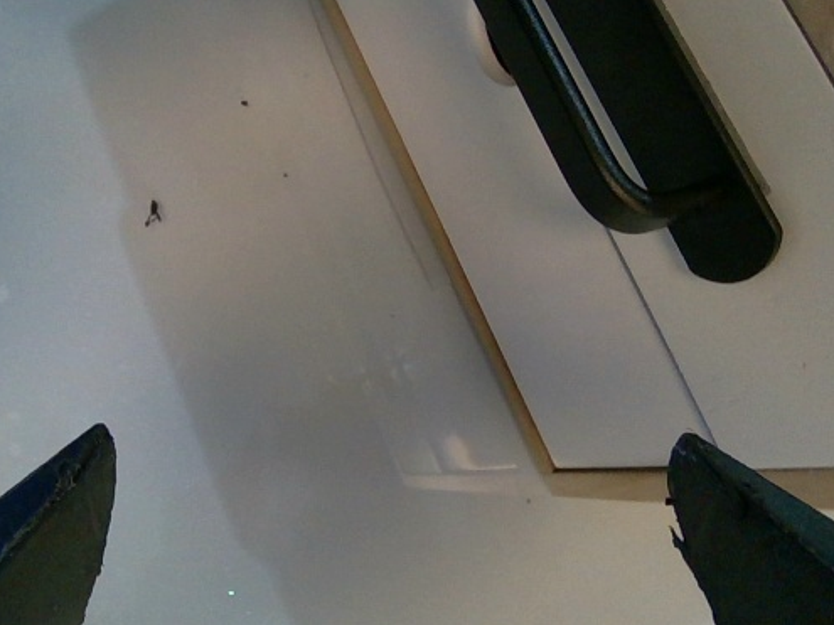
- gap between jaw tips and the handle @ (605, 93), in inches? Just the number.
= 4.8
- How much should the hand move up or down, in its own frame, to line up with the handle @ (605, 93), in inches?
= up by 1.2
